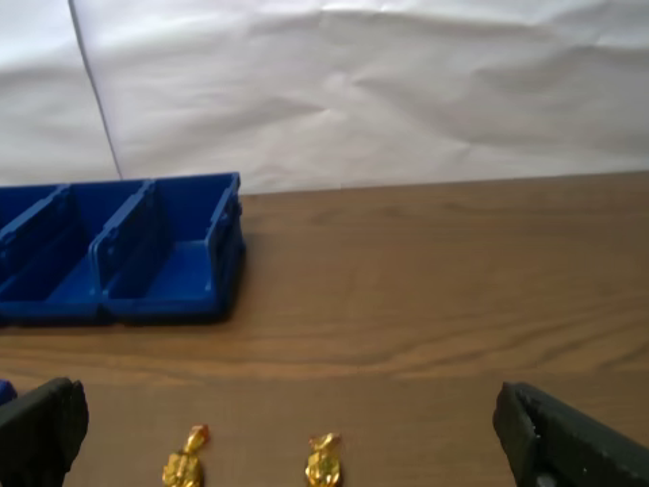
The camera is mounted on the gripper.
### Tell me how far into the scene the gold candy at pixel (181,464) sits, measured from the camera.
Looks like 26.6 centimeters.

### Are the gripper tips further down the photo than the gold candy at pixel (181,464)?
No.

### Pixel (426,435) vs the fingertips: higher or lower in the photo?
Pixel (426,435) is lower in the photo.

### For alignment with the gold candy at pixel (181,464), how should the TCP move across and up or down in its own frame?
The gripper should go 7.1 centimeters to the left and 16.8 centimeters down.

